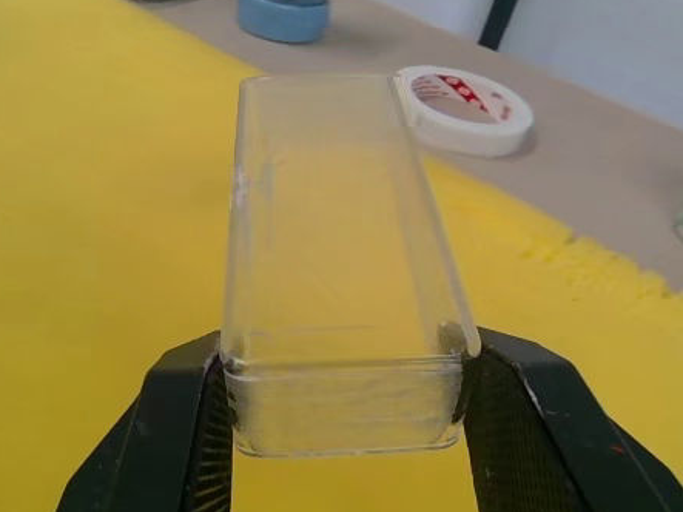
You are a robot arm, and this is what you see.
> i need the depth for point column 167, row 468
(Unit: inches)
2.3 inches
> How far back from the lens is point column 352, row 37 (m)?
0.549 metres
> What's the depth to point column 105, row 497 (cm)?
5.7 centimetres
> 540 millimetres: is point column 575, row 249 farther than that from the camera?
no
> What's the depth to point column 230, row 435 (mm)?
85 millimetres
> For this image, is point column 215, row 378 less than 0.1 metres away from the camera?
yes
